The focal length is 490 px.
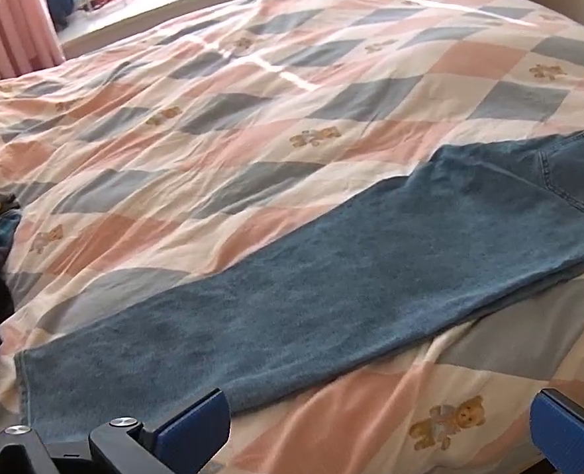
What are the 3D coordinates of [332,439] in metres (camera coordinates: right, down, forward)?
(0.033, 0.185, 0.425)

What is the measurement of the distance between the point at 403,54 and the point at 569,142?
0.420 meters

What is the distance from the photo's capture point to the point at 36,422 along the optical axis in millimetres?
480

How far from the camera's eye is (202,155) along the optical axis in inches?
33.03

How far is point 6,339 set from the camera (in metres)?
0.583

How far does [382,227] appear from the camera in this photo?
22.93 inches

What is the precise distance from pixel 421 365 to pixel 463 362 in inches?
1.71

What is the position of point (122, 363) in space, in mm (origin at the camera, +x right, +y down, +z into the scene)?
(-192, 136, 517)

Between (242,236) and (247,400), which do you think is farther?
(242,236)

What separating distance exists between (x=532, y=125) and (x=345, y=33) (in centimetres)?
55.9

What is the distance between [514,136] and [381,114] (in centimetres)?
23.0

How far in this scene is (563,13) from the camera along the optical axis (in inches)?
76.41

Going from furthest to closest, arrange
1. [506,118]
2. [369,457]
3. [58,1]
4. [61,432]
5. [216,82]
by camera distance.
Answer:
1. [58,1]
2. [216,82]
3. [506,118]
4. [61,432]
5. [369,457]

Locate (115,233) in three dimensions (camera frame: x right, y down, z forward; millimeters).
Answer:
(-270, -10, 721)

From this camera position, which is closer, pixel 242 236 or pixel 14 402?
pixel 14 402

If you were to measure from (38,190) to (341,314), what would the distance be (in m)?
0.690

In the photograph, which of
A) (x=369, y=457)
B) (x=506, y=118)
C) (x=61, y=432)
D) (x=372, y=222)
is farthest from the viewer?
(x=506, y=118)

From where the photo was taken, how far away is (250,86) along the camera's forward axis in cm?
98.3

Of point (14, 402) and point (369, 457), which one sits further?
point (14, 402)

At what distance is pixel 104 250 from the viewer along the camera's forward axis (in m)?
0.700

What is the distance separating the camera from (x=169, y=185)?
2.580ft

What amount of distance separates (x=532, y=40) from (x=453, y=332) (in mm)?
764

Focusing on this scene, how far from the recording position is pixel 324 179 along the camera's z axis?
0.710 meters
